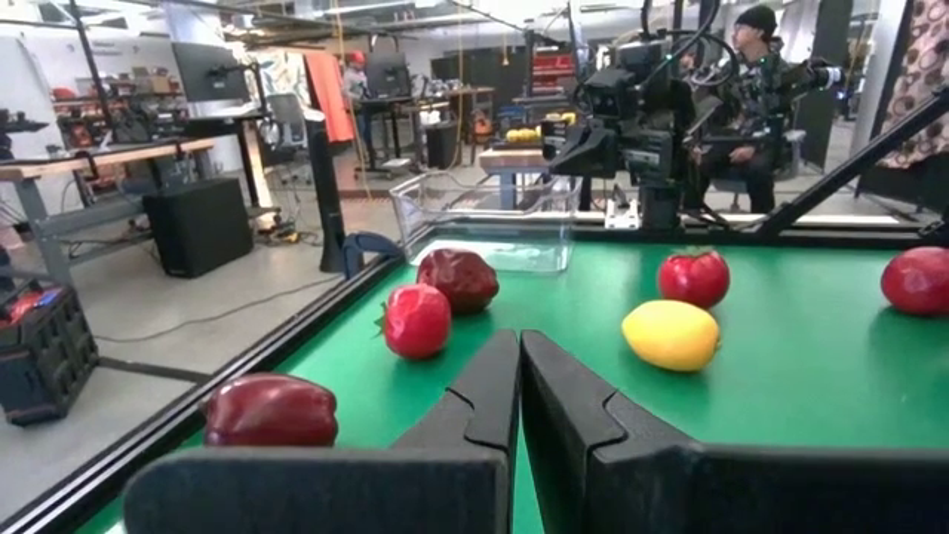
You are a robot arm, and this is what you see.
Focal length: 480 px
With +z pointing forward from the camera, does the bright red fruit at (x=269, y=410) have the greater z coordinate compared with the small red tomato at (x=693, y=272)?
No
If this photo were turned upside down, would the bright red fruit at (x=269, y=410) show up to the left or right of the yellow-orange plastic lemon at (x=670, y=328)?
Right
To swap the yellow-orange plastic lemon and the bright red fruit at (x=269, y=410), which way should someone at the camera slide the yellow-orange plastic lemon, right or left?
Left
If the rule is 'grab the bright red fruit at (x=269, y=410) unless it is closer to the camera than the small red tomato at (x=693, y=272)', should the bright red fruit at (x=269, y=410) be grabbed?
No
